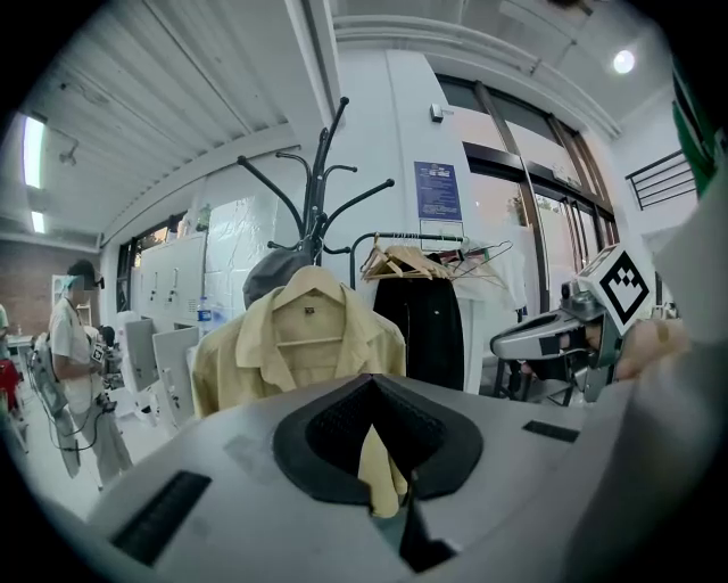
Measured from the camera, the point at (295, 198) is 1.074 m away.
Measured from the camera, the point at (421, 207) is 1.029 m away.
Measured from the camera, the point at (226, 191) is 1.109 m away.
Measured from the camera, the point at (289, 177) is 1.085 m away.
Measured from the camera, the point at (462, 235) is 1.004 m away.
